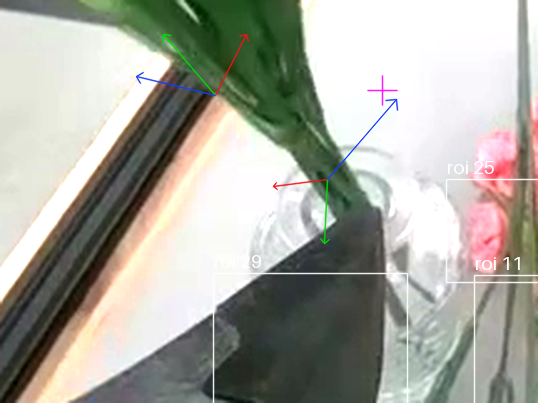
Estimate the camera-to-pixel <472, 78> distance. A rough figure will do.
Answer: ~40 cm
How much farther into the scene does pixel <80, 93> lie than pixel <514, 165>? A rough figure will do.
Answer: ~139 cm
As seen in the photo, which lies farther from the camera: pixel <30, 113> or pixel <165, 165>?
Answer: Pixel <30, 113>
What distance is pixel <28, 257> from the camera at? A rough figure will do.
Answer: ~38 cm
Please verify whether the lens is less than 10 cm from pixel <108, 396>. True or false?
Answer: True
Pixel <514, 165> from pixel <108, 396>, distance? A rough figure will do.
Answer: ~30 cm
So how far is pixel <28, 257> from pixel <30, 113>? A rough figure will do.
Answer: ~140 cm
